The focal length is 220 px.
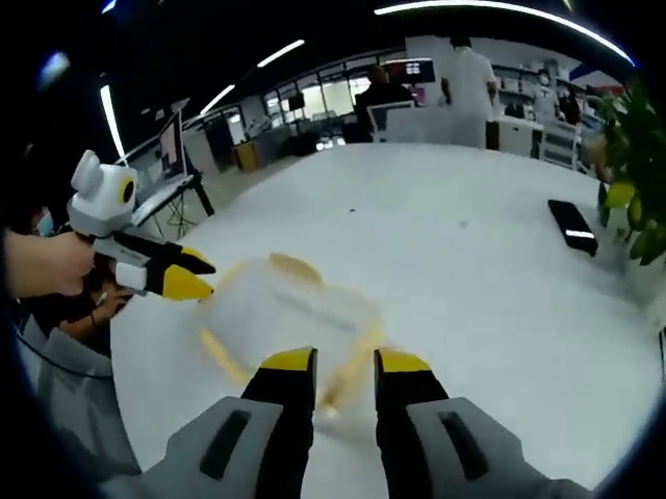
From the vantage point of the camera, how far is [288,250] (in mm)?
367

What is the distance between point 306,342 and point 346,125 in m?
4.752

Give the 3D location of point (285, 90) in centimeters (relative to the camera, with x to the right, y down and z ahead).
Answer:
(-150.1, -432.1, 455.8)

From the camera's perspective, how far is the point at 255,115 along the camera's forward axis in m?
4.794

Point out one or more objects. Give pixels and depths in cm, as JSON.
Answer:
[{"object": "container", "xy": [286, 319], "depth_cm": 25.2}]

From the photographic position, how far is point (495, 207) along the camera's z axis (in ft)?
1.113

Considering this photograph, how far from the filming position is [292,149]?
4.746 meters

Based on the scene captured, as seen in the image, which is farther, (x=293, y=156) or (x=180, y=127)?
(x=293, y=156)

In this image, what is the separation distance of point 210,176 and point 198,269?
18.926ft

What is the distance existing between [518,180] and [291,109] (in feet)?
16.108

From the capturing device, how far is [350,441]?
13.2 centimetres

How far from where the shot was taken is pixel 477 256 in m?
0.261

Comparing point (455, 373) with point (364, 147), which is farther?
point (364, 147)

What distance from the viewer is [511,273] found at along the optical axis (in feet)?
0.726

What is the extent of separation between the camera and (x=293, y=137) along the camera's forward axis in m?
4.628

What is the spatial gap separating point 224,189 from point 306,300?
15.142ft

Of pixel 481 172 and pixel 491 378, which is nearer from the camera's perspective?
pixel 491 378

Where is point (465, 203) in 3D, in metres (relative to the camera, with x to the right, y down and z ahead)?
(0.238, -0.096, 0.370)
